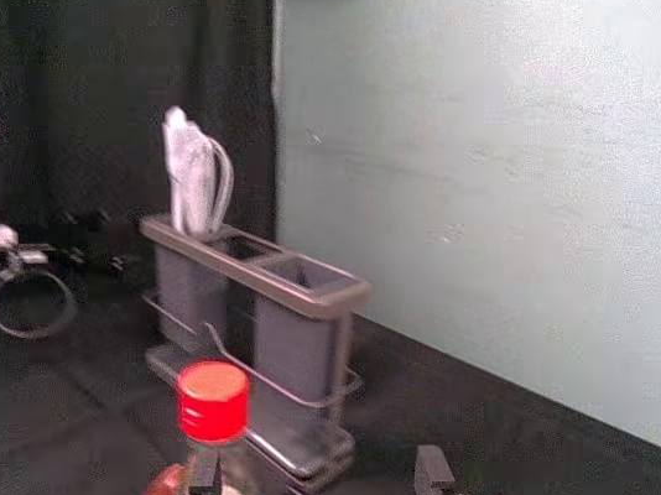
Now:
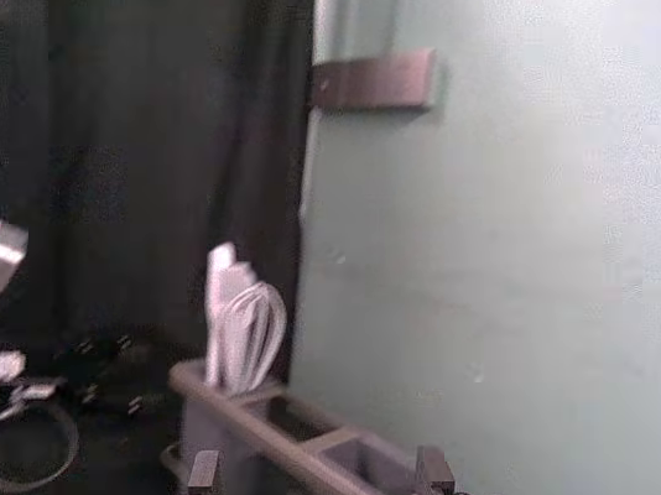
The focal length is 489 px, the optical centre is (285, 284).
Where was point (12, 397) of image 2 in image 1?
[11, 262]
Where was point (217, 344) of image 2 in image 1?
[178, 197]
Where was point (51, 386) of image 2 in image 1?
[43, 251]
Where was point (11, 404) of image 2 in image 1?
[11, 267]
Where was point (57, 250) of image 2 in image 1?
[36, 145]
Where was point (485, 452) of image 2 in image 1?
[451, 305]
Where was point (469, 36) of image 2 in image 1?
out of view
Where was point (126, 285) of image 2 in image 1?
[109, 177]
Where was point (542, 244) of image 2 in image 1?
[500, 101]
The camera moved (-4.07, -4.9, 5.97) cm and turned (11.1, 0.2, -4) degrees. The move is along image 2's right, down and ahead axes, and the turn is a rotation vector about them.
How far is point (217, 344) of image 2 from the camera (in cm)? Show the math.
Same point in image 1: (178, 197)
Lens distortion: small
With the camera's turn undone = (178, 197) rotated by (-11.1, -0.2, 4) degrees = (181, 285)
Disparity in y = 285 - 344 = -59 px
Pixels from centre = 285 - 284 = 1 px
Depth = (focal length · move down - pixels from centre · move ahead) / disparity = (489 · (-4.9) - 1 · 5.97) / (-59) = (-2396.1 - 5.97) / (-59) = -2402.07 / (-59) = 40.7 cm
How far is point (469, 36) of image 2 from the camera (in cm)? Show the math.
Same point in image 1: out of view, so can't triangulate
Depth ≈ 74.8 cm
